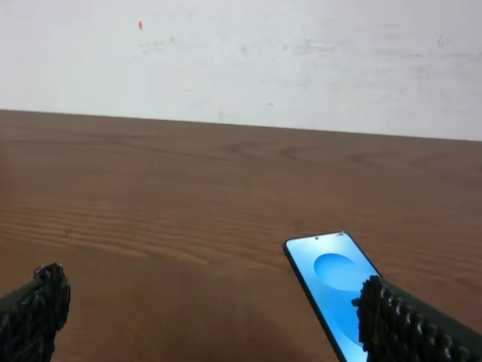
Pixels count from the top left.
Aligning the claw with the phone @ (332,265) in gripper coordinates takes 11.6 centimeters right and 14.0 centimeters down.
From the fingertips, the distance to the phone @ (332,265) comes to 25.3 centimeters.
